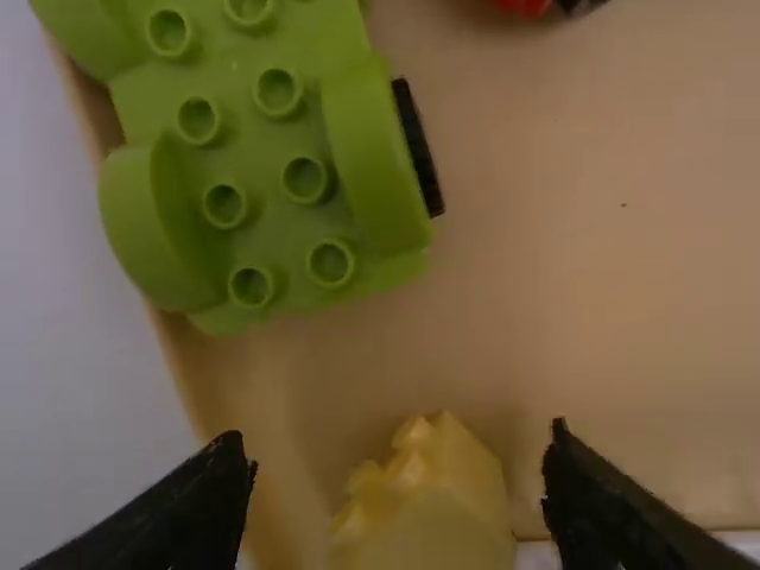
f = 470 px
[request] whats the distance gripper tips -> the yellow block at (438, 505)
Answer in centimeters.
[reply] 1.3 cm
